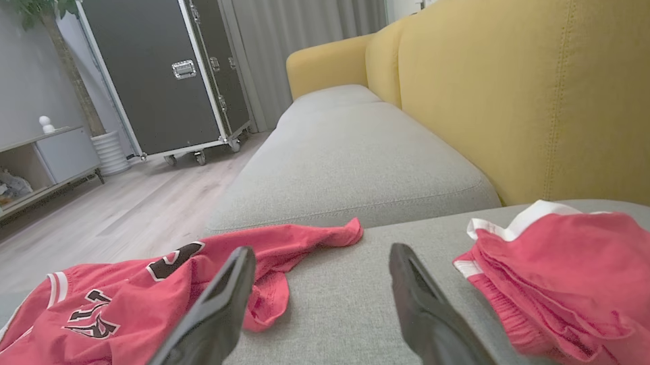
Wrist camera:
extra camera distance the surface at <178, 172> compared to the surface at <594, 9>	2.17 m
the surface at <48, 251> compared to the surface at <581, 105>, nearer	the surface at <581, 105>
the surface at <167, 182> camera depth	2.38 m
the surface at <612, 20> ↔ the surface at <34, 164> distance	2.97 m
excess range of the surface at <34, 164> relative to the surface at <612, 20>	1.81 m
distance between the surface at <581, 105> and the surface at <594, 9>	0.12 m
